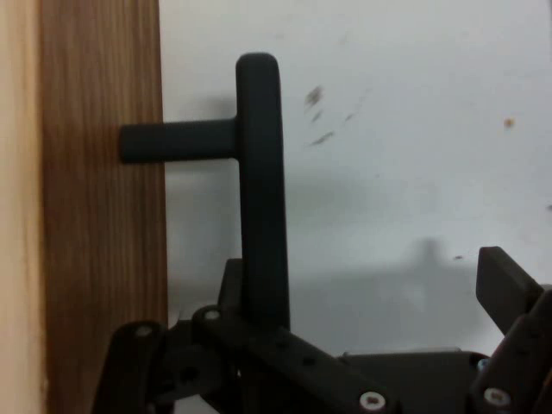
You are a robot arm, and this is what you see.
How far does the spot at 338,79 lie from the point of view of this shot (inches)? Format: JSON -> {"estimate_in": 9.2}
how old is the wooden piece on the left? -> Can't tell its age from the photo.
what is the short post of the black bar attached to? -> It's attached to the brown wooden piece on the left.
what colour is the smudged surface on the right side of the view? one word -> White
